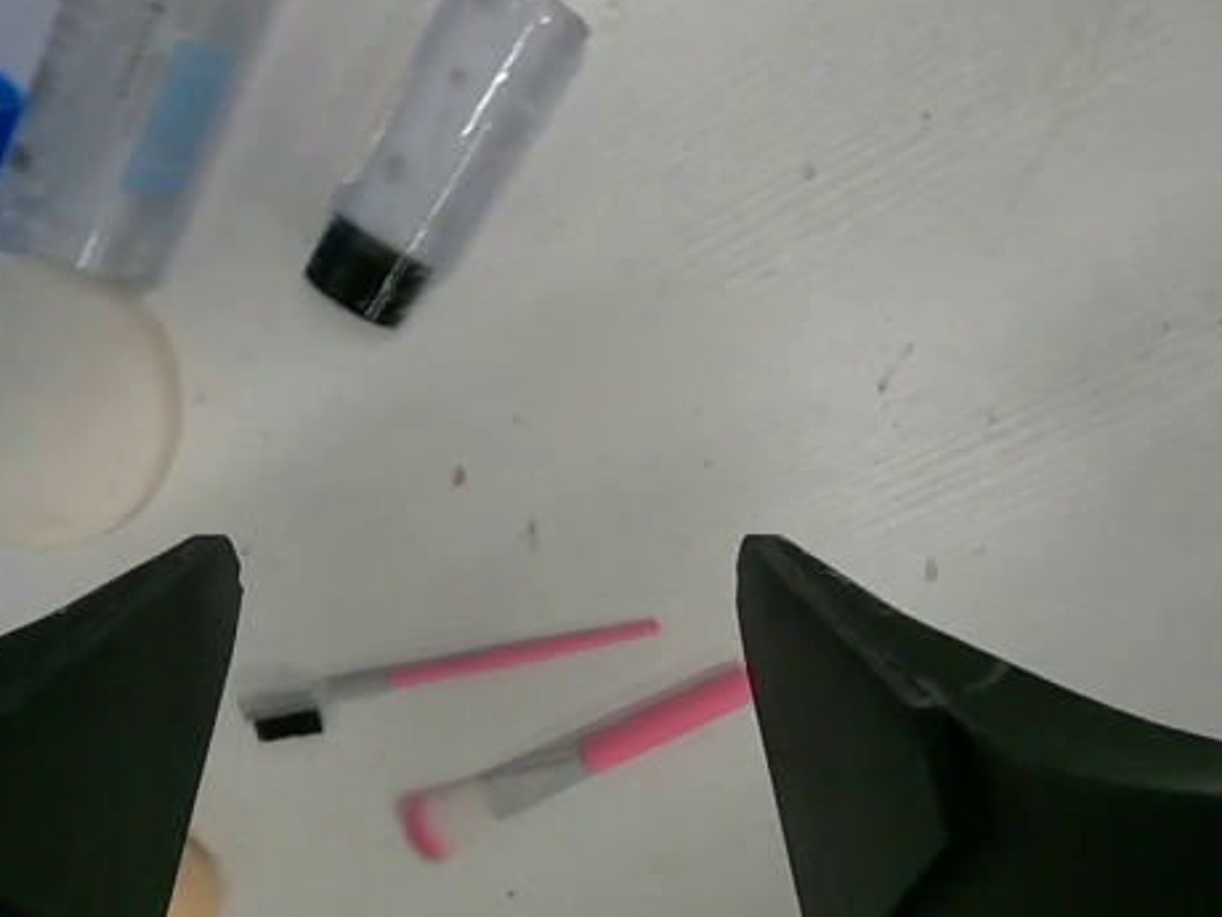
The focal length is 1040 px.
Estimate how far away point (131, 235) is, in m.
0.26
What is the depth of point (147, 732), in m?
0.12
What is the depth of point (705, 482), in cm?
30.3
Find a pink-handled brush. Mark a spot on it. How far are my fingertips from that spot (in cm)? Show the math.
Where the fingertips would meet: pixel (479, 556), depth ≈ 14.9 cm
Pink-handled brush: pixel (285, 713), depth ≈ 32.9 cm
Forward = object depth - fingertip depth = 32.9 - 14.9 = 18.0 cm
Right of the fingertips ≈ -6.9 cm
Down from the fingertips ≈ 6.9 cm
Distance = √(forward² + right² + down²) = √(18.0² + (-6.9)² + 6.9²) = 20.5 cm
